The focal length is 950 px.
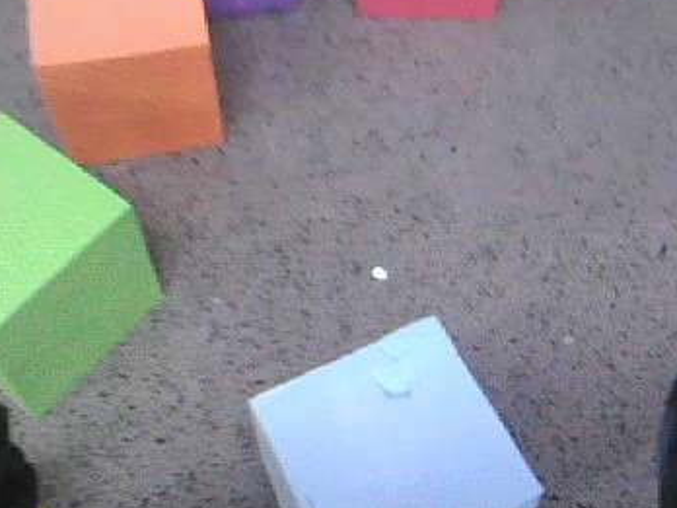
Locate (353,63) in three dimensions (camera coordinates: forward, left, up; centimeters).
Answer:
(40.5, -0.6, 8.1)

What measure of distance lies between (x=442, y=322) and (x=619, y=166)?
0.330 feet

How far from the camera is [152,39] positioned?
1.089 ft

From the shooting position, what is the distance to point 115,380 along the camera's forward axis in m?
0.332

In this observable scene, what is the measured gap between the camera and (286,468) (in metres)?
0.256

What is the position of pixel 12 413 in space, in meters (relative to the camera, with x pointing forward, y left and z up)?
(0.326, 0.110, -0.054)

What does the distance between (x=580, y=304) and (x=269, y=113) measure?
0.146 m

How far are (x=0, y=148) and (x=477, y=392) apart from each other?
16.7 centimetres

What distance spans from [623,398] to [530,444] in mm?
38

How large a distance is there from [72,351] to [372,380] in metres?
0.108

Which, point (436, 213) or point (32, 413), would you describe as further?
point (436, 213)

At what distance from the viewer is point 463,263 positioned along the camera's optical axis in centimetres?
35.4

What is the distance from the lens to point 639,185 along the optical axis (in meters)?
0.372

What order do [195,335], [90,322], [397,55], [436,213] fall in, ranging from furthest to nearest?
[397,55] → [436,213] → [195,335] → [90,322]

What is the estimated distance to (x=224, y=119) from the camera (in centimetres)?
39.0

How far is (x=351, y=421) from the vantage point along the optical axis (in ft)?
0.862

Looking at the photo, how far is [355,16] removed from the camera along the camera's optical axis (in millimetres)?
419

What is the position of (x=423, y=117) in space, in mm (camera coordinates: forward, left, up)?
(390, -35, 56)

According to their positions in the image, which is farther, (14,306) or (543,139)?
(543,139)

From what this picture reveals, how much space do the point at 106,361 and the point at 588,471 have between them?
0.169m

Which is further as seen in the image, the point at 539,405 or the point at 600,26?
the point at 600,26

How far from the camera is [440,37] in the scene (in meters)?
0.412

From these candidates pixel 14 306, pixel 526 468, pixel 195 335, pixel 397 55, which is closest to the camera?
pixel 526 468
